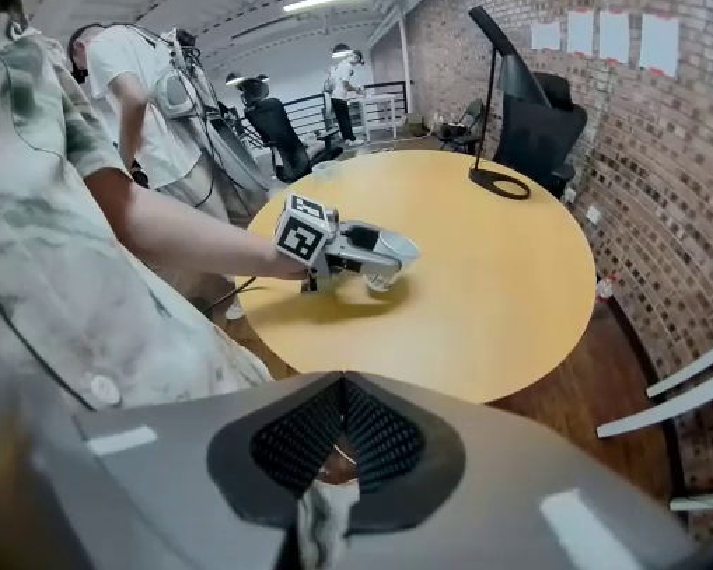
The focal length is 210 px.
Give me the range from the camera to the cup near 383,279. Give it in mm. about 342 mm
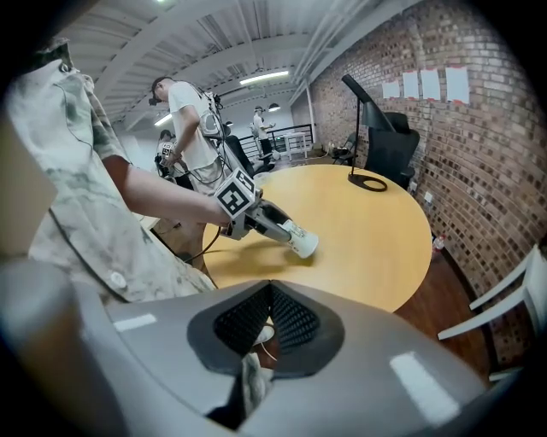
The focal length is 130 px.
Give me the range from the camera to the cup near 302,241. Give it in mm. about 296 mm
